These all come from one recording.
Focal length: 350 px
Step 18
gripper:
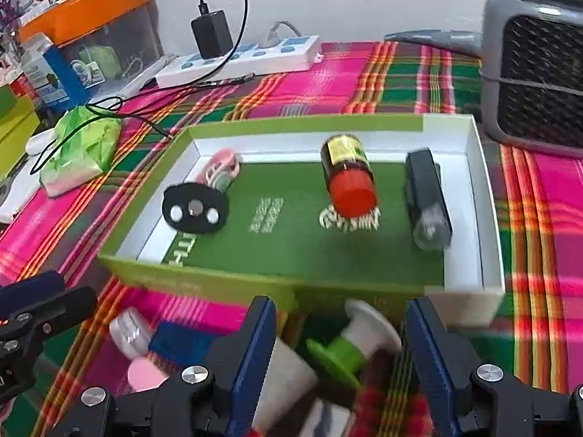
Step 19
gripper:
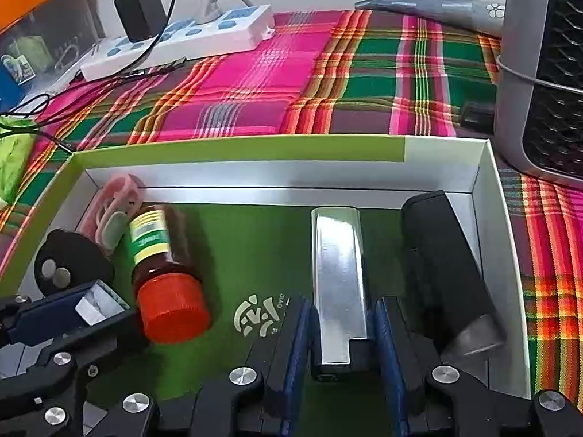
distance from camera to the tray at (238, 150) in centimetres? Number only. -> 16.4
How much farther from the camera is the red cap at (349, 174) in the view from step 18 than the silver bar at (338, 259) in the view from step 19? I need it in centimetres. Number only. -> 7.7
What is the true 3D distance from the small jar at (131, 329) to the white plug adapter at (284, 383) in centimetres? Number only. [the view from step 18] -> 9.3
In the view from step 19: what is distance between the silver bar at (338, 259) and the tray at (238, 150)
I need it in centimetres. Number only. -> 7.3
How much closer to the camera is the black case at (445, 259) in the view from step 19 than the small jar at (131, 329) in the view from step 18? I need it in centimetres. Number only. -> 4.5
